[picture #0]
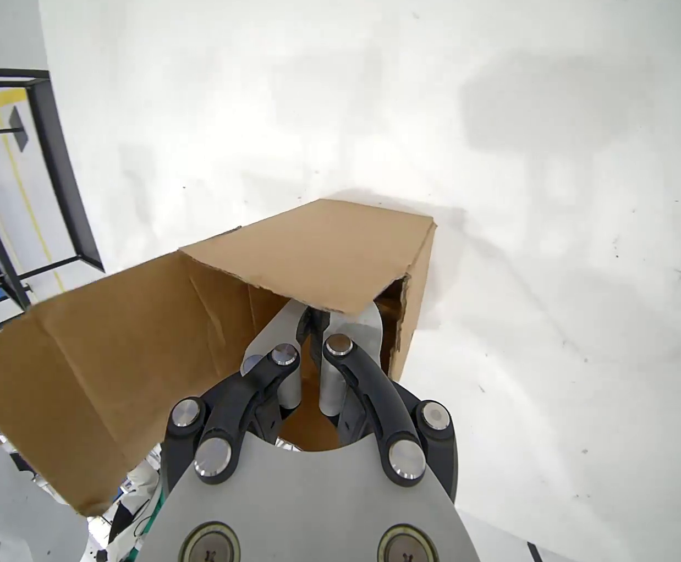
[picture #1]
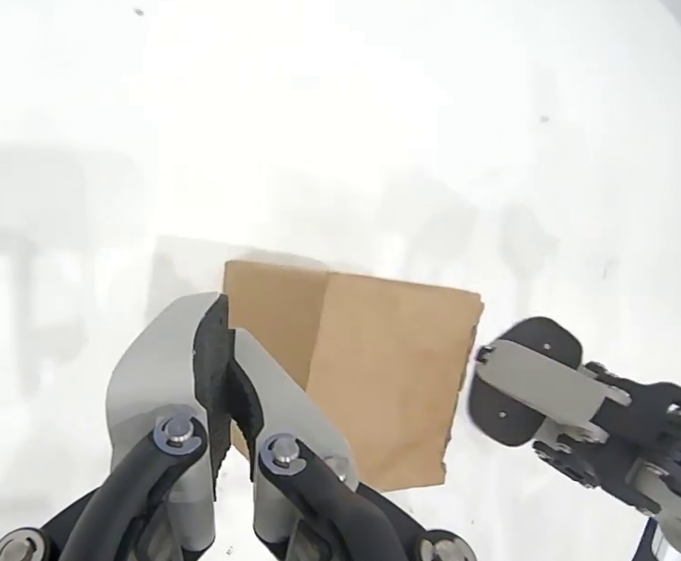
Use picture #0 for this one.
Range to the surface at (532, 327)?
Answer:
16.5 cm.
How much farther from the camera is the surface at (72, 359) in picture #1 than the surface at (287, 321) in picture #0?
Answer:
5.9 cm.
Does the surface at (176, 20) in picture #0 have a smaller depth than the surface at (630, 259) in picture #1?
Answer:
Yes.
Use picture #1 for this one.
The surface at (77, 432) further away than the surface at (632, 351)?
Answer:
No.
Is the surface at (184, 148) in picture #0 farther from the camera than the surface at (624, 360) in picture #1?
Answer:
No.
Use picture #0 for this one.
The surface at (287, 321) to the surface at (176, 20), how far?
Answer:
23.9 cm.
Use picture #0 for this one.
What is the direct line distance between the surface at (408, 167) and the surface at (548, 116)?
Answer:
7.0 cm.
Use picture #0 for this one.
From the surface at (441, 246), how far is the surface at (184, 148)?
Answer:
22.6 cm.
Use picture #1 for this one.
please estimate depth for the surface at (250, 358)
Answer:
11.3 cm.
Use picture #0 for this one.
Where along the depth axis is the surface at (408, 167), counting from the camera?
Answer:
15.7 cm.
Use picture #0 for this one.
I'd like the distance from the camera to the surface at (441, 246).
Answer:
16.7 cm.
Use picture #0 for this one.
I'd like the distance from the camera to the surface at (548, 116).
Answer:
12.2 cm.
